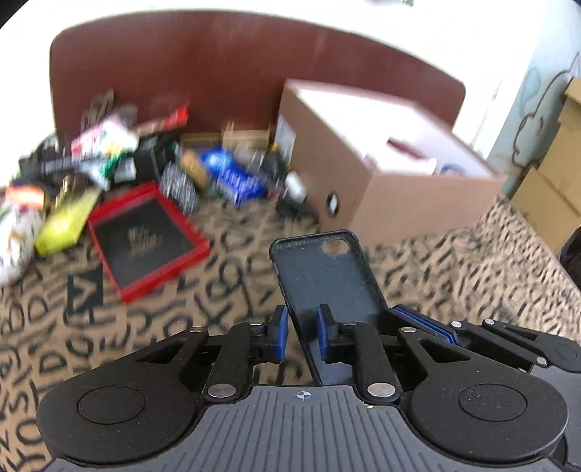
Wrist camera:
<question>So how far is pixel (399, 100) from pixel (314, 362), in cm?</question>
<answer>~53.0 centimeters</answer>
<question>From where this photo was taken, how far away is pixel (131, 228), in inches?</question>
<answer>~10.3 inches</answer>
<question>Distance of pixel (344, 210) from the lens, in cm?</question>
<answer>~28.2 centimeters</answer>
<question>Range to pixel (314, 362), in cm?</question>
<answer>~14.4 centimeters</answer>
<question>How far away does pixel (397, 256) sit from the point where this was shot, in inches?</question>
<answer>~12.9 inches</answer>
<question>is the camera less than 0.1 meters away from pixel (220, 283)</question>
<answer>no</answer>
